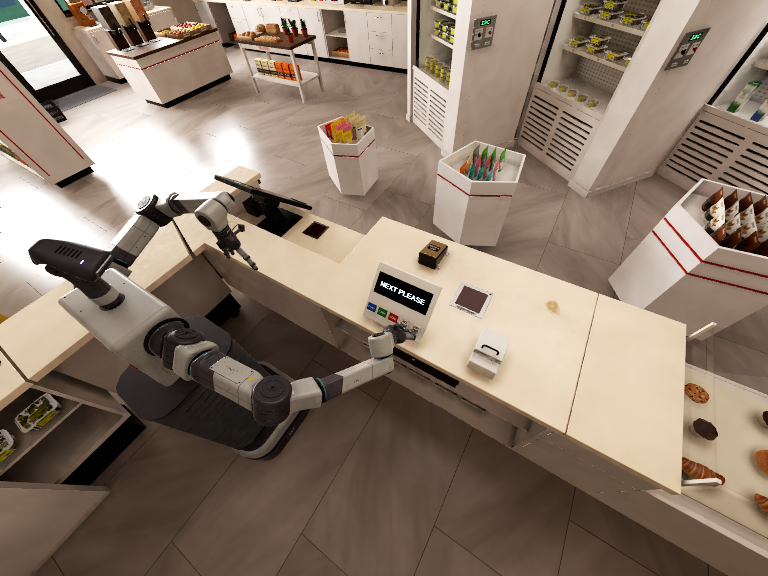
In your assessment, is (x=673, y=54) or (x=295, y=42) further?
(x=295, y=42)

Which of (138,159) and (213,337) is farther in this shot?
(138,159)

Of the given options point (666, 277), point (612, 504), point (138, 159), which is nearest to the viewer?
point (612, 504)

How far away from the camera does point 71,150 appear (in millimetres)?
3752

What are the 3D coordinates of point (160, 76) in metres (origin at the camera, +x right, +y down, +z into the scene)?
(-3.779, -3.576, 4.918)

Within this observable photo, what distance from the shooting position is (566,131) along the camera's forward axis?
121.01 inches

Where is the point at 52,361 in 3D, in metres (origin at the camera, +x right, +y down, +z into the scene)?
(-1.531, 0.339, 1.343)

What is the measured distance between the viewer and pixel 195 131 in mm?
4605

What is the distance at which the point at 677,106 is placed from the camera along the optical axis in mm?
2549

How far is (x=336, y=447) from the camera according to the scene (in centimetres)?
183.3

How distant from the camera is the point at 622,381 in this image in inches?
44.37

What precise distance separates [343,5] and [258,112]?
261.2cm

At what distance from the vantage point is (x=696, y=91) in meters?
2.50

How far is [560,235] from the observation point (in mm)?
2783

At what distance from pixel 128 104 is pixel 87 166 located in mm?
2482

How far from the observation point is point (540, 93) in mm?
3216

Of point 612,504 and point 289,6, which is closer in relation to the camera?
point 612,504

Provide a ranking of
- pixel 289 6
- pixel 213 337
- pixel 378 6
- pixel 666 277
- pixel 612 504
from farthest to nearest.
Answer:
pixel 289 6 > pixel 378 6 > pixel 666 277 > pixel 612 504 > pixel 213 337

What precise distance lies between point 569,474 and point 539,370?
0.61 metres

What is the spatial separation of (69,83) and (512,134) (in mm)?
8611

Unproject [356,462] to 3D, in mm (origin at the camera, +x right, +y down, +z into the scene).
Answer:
(-168, 1066, 1777)

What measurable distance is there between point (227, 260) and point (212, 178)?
102.52 inches

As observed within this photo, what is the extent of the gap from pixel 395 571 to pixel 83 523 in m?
1.81
